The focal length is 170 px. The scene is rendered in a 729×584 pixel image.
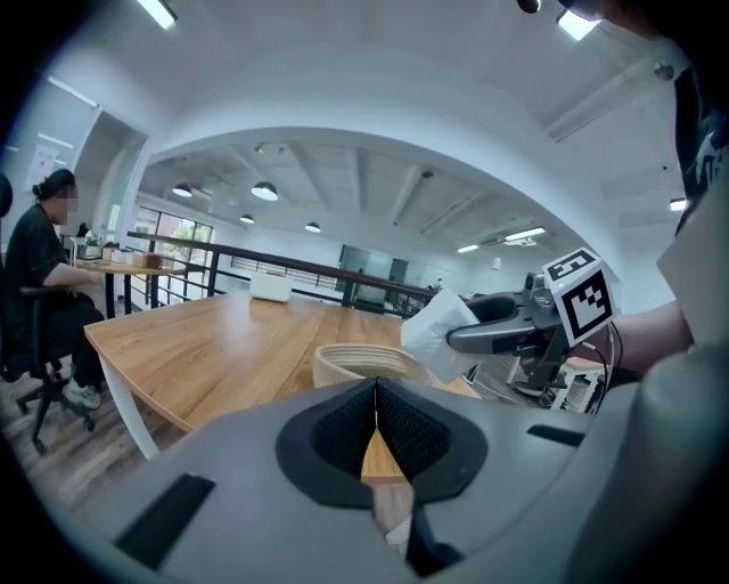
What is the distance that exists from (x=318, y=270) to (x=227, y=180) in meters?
6.755

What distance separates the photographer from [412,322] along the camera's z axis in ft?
0.772

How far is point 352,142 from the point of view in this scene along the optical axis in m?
1.277

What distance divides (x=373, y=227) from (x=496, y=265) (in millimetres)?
5236

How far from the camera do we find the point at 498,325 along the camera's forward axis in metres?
0.167

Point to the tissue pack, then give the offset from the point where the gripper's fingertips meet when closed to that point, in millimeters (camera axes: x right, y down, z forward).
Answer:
(437, 333), offset (79, -1, 97)

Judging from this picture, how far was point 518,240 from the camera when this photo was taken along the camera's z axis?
11.604 ft

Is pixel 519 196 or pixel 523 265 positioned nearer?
pixel 519 196

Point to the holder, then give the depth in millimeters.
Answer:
(362, 366), 356 millimeters

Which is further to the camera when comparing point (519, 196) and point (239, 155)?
point (239, 155)

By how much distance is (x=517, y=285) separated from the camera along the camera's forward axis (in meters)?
4.577

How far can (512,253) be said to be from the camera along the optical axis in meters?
4.938

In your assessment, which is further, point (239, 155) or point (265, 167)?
point (265, 167)

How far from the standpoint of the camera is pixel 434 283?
6263 millimetres

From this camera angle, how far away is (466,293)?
625.3 cm

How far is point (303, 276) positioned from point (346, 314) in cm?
599.9

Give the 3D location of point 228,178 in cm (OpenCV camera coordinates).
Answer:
(-488.0, -394.6, 432.1)

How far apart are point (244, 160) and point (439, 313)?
5.739m

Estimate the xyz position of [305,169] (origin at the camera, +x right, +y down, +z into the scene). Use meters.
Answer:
(-1.746, -3.380, 3.989)
